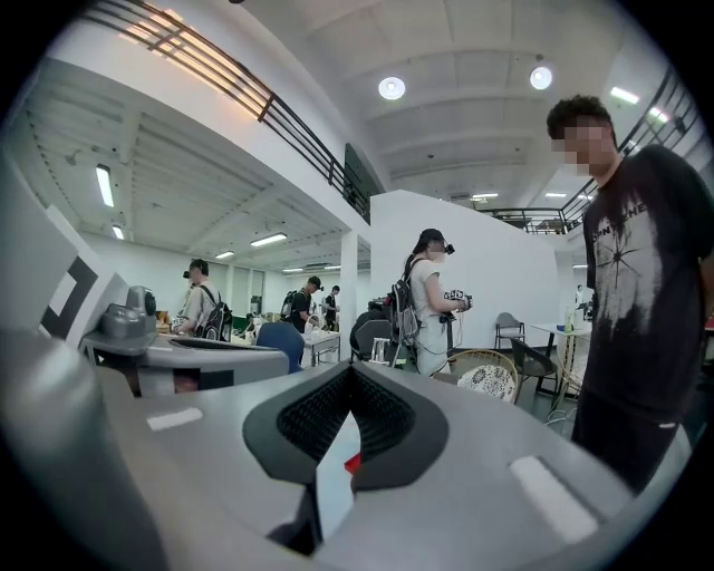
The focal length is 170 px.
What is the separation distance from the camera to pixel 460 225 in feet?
9.084

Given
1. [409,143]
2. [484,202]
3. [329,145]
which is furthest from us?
[484,202]

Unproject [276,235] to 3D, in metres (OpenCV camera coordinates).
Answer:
(-1.522, -0.885, 3.007)

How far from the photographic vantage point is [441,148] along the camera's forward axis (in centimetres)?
385.0

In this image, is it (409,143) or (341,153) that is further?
(409,143)

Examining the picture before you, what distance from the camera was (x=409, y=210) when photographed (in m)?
3.251

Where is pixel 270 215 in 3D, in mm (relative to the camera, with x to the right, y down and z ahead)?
(-1572, -1227, 2821)

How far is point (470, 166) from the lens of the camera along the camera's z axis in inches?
163.63

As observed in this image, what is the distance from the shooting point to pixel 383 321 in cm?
172.1

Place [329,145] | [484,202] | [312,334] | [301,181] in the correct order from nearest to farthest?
[301,181]
[312,334]
[329,145]
[484,202]

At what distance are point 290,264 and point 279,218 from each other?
246.8 centimetres

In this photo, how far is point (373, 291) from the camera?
11.130 feet

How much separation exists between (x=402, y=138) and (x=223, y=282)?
7199 mm

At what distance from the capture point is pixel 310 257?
5.104 metres

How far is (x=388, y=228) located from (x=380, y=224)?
208mm

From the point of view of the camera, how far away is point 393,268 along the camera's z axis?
10.709 feet

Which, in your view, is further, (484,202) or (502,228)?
(484,202)

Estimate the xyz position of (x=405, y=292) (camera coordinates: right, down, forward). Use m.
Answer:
(0.329, 0.071, 1.085)

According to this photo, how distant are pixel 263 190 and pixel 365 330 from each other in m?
2.336

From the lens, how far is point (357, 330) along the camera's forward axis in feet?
5.795

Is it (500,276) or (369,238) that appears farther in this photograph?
(369,238)

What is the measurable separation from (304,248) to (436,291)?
3.976 metres

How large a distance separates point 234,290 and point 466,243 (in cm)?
650.5
